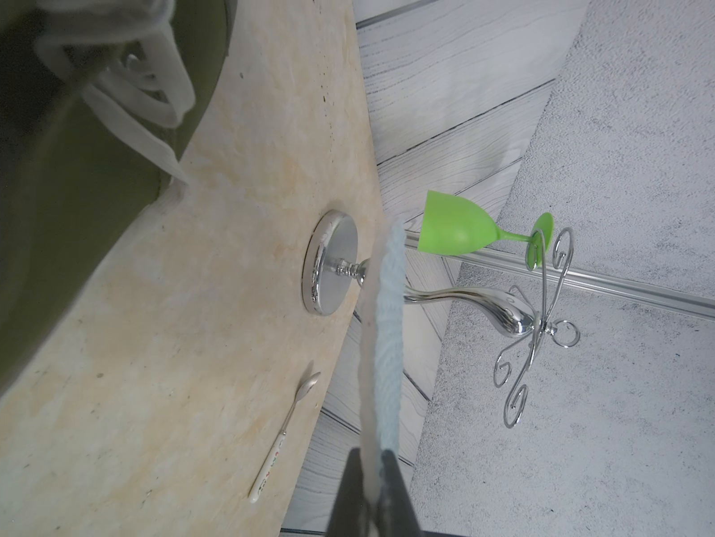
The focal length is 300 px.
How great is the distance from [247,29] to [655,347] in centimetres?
91.3

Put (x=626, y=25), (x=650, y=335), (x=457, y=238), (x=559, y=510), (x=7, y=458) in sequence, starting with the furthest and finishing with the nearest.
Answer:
(x=650, y=335)
(x=559, y=510)
(x=626, y=25)
(x=457, y=238)
(x=7, y=458)

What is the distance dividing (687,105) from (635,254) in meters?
0.276

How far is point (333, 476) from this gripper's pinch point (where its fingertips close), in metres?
0.653

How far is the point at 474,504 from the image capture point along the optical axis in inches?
24.37

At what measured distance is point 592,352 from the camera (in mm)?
665

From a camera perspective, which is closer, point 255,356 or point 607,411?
point 255,356

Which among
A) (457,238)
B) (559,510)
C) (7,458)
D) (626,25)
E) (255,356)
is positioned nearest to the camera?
(7,458)

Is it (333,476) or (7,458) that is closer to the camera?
(7,458)

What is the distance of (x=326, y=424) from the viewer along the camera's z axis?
0.660 metres

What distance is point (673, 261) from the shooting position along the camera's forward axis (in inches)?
24.27

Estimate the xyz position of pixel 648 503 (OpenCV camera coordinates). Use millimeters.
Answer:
(579, 437, 567)

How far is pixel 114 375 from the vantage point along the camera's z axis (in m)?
0.184

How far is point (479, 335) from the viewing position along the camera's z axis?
721 mm

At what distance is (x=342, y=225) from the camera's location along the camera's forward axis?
17.55 inches

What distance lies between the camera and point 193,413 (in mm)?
259

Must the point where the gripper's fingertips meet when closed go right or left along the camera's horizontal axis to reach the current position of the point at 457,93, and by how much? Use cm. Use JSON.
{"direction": "right", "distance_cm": 15.1}

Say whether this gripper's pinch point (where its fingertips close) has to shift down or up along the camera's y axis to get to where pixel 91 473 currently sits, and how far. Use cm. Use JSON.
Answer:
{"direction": "down", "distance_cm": 6.4}

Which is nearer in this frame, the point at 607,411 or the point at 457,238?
the point at 457,238

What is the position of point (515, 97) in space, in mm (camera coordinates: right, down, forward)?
(239, -241, 465)

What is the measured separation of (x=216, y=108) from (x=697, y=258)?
0.879m

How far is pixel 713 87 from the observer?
44.9cm

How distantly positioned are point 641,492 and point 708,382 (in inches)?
10.47

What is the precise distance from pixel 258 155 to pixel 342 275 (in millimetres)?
253

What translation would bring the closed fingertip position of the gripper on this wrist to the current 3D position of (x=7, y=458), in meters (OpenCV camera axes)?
(-0.170, 0.030, 0.049)

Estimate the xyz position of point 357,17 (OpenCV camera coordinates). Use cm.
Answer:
(0.0, -28.8, 38.5)

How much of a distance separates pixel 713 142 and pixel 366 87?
1.841 ft
